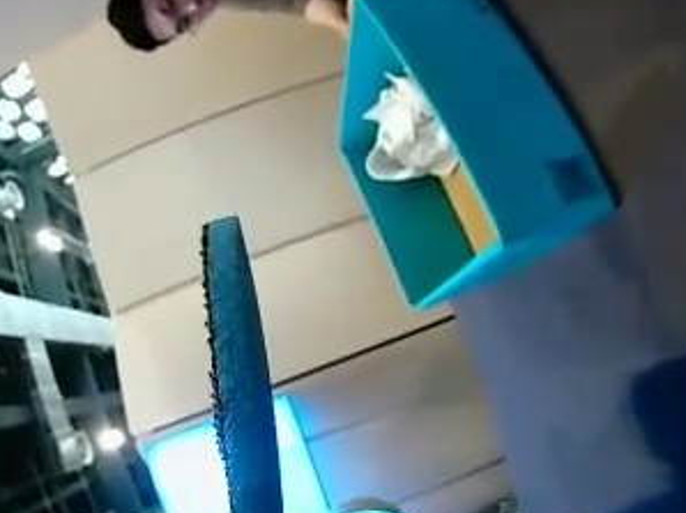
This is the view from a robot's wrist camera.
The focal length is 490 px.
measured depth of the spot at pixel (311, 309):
2126 millimetres
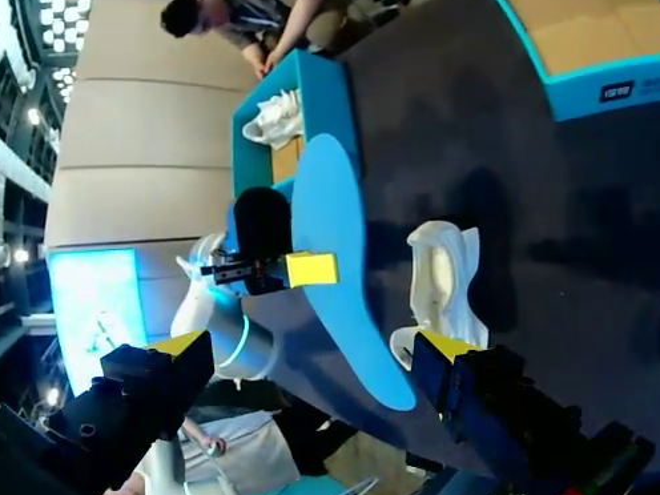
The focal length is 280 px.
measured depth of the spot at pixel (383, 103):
517 millimetres
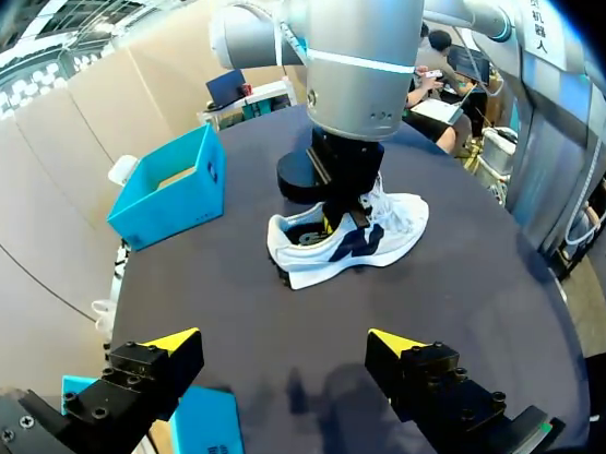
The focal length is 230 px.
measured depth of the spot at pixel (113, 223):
452 millimetres
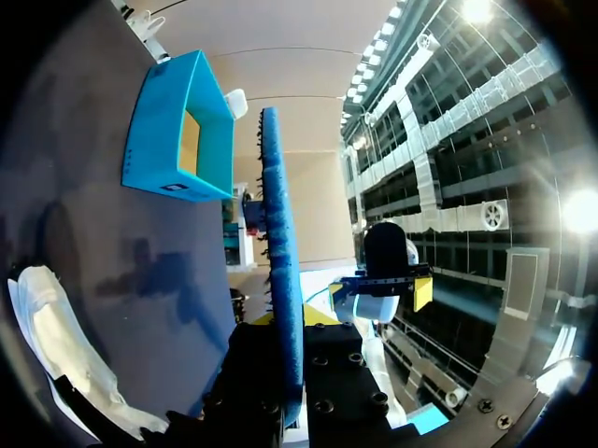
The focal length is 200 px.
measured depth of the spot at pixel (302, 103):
2074 millimetres
